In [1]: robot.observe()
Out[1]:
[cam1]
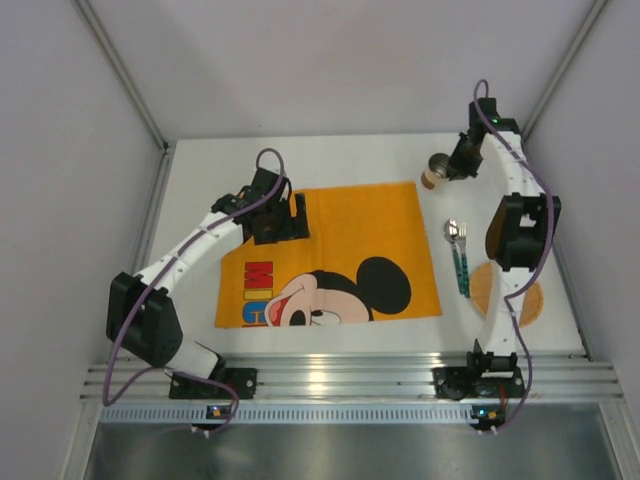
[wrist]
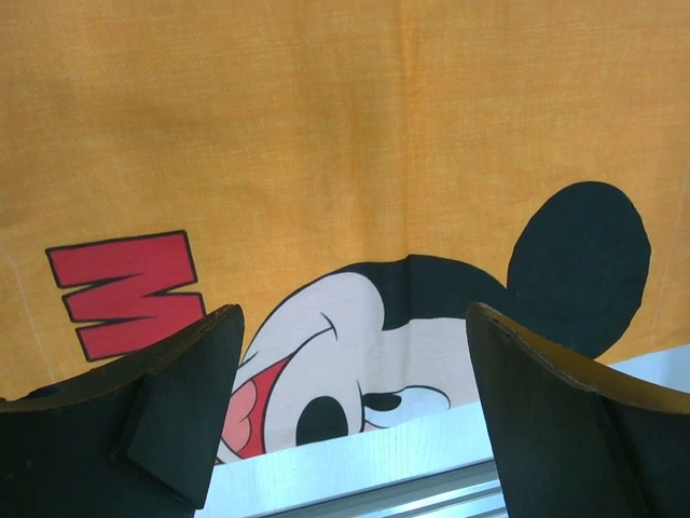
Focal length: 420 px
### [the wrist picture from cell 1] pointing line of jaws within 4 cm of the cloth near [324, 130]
Yes.

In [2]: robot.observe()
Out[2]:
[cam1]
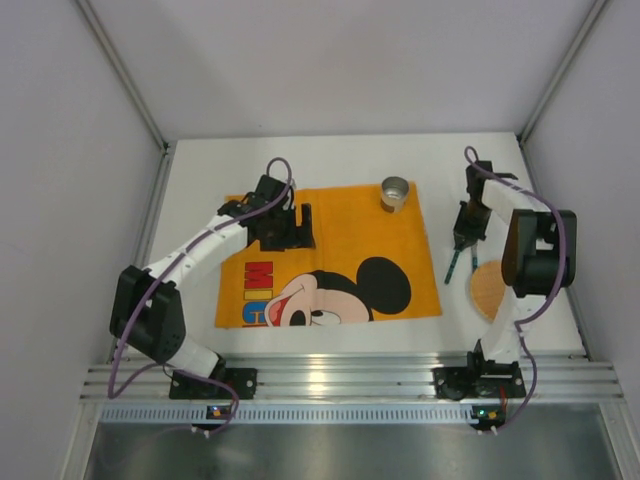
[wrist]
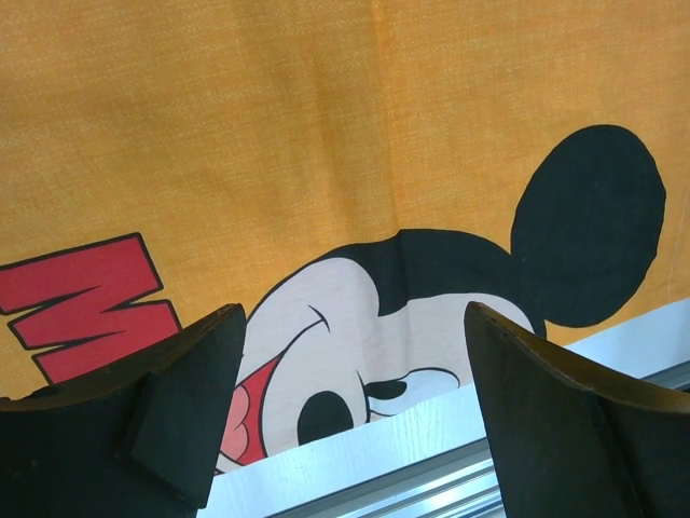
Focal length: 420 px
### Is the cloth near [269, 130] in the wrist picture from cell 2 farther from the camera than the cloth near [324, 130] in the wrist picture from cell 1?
No.

